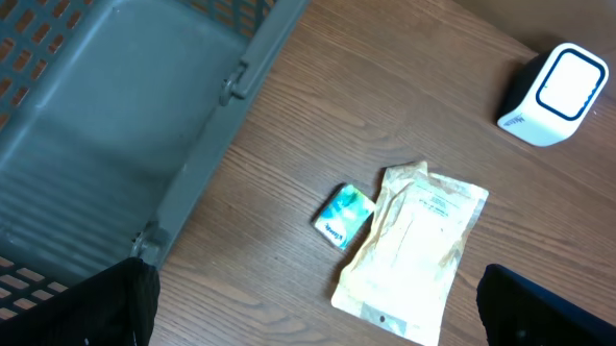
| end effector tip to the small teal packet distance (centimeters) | 34.9 |
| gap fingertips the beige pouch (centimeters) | 37.7 |
